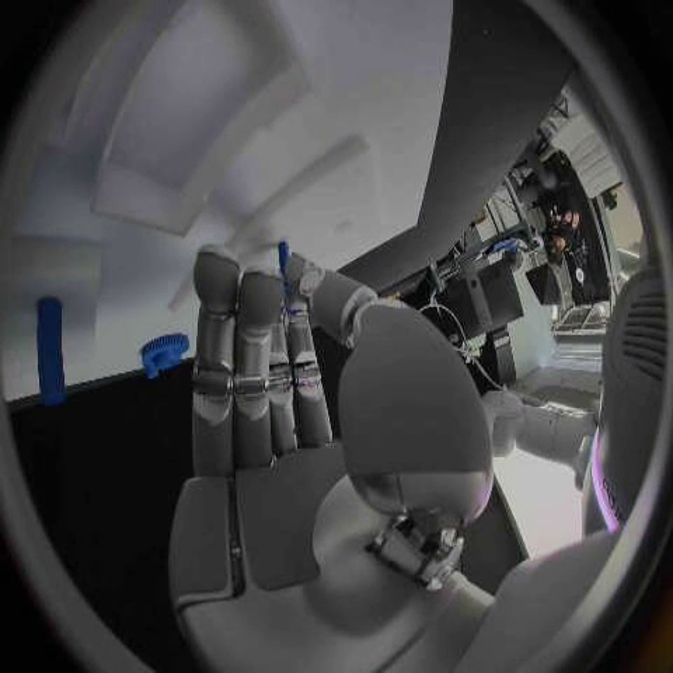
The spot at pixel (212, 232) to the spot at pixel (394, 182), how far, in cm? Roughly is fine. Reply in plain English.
Straight-line distance, the spot at pixel (212, 232) to the spot at pixel (394, 182): 13 centimeters.

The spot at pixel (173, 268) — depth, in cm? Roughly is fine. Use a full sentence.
The spot at pixel (173, 268) is at a depth of 9 centimeters.

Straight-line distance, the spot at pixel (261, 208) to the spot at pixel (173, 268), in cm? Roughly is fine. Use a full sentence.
The spot at pixel (261, 208) and the spot at pixel (173, 268) are 7 centimeters apart.

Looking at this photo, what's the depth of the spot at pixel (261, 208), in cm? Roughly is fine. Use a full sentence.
The distance from the camera to the spot at pixel (261, 208) is 9 centimeters.

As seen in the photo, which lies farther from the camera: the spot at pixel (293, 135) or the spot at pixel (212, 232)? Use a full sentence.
Between the spot at pixel (293, 135) and the spot at pixel (212, 232), the one lying at greater depth is the spot at pixel (212, 232).

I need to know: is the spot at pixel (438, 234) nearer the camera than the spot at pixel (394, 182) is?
No

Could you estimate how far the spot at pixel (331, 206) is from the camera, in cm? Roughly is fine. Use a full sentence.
The distance from the camera to the spot at pixel (331, 206) comes out to 12 centimeters.

